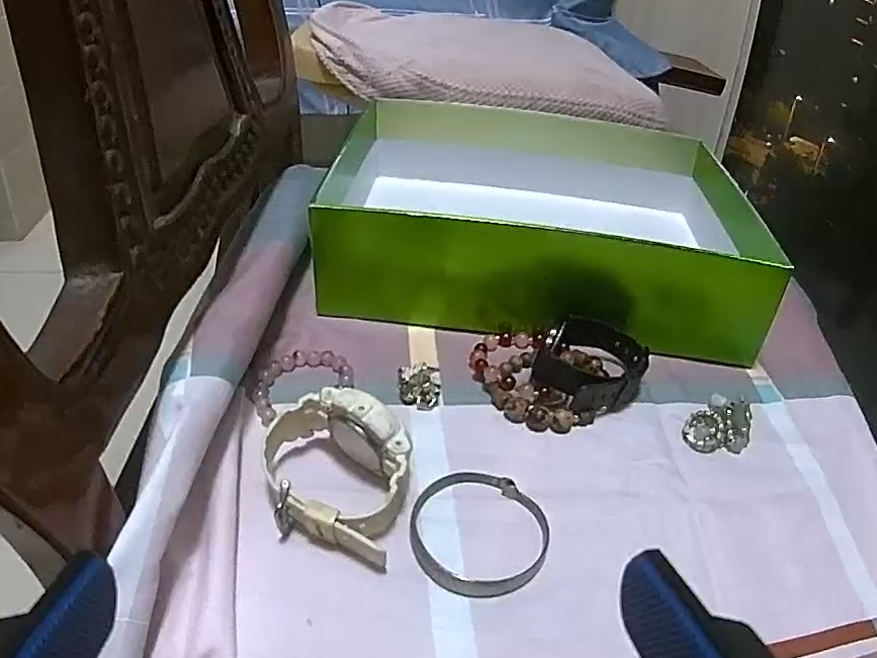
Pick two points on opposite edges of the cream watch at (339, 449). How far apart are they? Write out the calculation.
True span ≈ 6.5 cm
Edges: (314, 541), (356, 388)
Span in pixels = √((356 - 314)² + (541 - 388)²) = 159 px
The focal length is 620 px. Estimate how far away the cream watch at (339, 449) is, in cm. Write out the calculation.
Distance = focal length · true span / span in pixels = 620 · 6.5 / 159 = 25.3 cm
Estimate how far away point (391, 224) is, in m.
0.317
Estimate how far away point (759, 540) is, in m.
0.242
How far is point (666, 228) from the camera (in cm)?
44.1
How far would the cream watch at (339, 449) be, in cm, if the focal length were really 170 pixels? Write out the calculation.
Distance = focal length · true span / span in pixels = 170 · 6.5 / 159 = 6.9 cm
